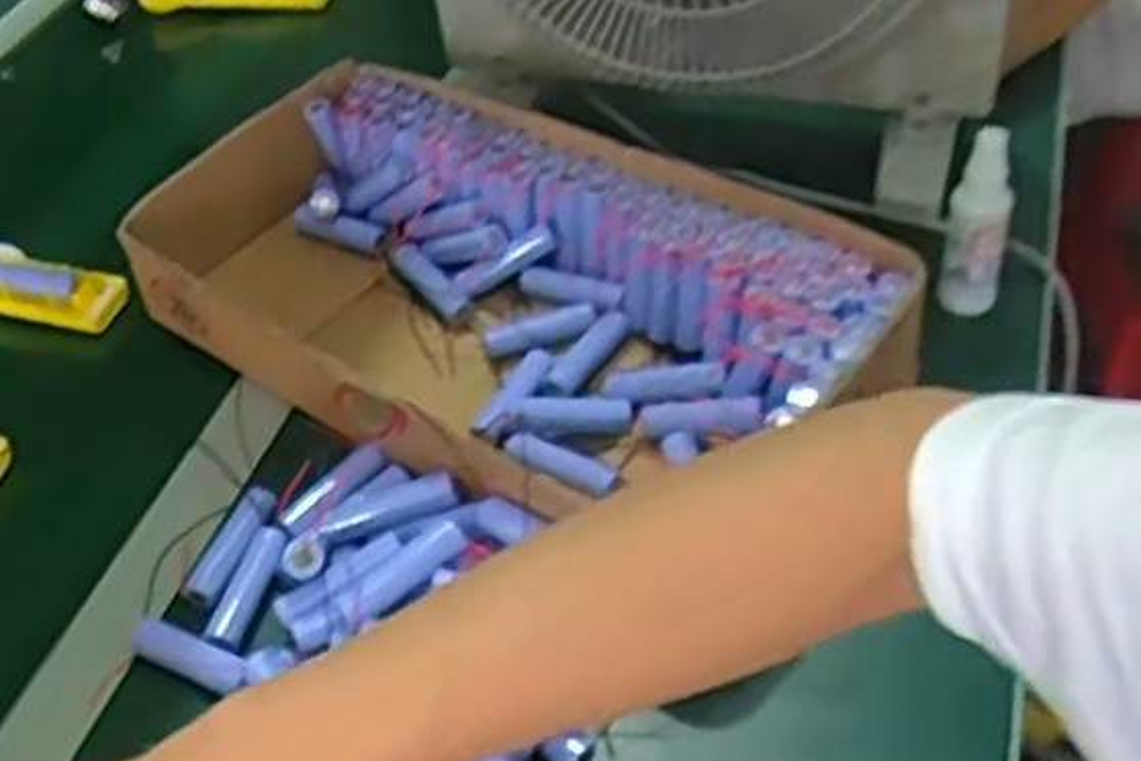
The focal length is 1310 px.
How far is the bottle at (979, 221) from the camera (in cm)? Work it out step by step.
Opposite edges: (995, 125), (960, 316)
True span ≈ 10.8 cm
Apparent span = √((995 − 960)² + (316 − 125)²) = 194 px
Distance = focal length × true span / apparent span = 1310 × 10.8 / 194 = 72.9 cm
